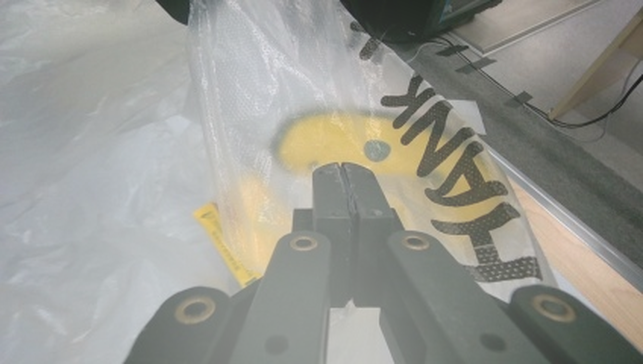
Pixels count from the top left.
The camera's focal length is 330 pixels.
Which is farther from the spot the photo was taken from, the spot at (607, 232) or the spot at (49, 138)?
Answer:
The spot at (607, 232) is more distant.
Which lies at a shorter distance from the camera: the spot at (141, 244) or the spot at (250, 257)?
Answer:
The spot at (250, 257), it seems.
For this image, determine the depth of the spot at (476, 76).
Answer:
Roughly 146.4cm.
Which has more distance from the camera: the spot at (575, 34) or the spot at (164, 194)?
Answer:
The spot at (575, 34).
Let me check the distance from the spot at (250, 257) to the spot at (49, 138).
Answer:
Around 32.0cm, point to point.
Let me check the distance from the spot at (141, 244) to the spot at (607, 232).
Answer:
approx 133.0cm
